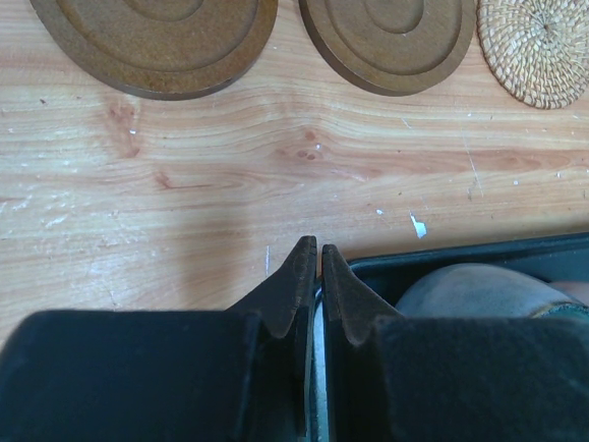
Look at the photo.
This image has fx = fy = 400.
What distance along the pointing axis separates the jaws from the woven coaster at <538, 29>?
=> 18.0 cm
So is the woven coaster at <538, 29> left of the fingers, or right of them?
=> Right
